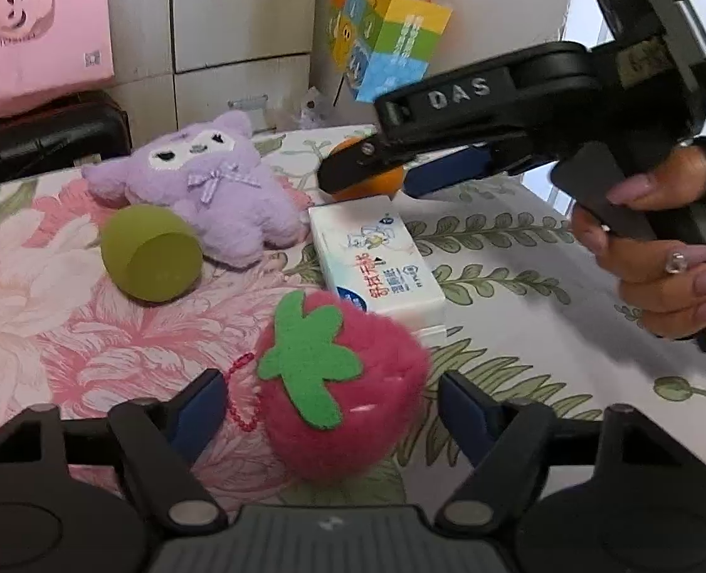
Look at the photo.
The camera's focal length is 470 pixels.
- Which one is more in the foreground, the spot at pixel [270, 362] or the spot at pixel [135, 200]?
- the spot at pixel [270, 362]
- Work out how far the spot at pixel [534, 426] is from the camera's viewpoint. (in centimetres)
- approximately 8.9cm
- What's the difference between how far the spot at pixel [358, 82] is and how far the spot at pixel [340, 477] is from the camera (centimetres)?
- approximately 57.0cm
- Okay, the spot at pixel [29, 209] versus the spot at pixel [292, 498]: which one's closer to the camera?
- the spot at pixel [292, 498]
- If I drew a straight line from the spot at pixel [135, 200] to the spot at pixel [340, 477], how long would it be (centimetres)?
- approximately 16.9cm
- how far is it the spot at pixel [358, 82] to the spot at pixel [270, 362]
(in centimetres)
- approximately 67.1cm
